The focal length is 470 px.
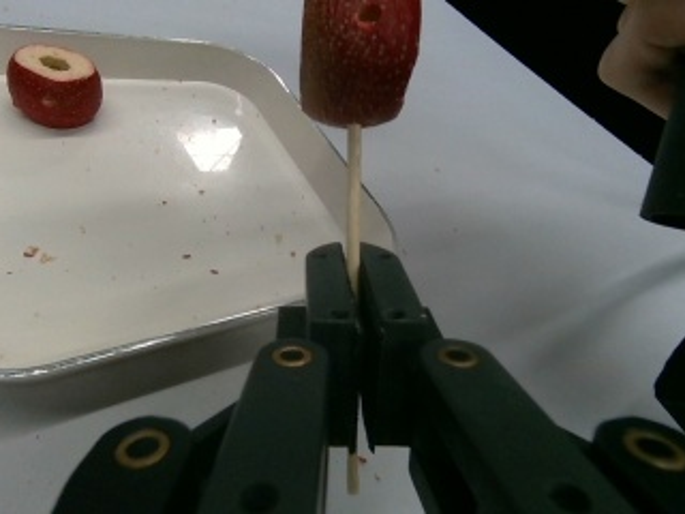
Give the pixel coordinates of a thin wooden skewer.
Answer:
(354, 187)

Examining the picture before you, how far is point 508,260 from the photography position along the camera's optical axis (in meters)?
0.230

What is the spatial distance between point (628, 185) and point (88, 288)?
1.185 ft

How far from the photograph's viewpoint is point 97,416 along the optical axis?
0.111 metres

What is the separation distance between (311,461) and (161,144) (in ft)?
0.538

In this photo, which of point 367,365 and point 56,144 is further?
point 56,144

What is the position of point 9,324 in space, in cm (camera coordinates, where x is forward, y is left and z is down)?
(11.4, 8.7, 1.8)

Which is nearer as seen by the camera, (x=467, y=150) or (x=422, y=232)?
(x=422, y=232)

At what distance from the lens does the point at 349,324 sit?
7.5 centimetres

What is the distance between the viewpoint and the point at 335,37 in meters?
0.074

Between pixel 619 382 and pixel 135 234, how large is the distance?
0.198 meters

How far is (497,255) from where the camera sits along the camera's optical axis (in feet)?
0.748

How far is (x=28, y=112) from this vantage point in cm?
15.5

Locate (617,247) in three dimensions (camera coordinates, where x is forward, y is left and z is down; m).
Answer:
(0.282, -0.157, -0.005)

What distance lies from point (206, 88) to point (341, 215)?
97 millimetres

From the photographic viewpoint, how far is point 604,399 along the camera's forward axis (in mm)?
191

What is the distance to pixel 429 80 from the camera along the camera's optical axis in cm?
34.7
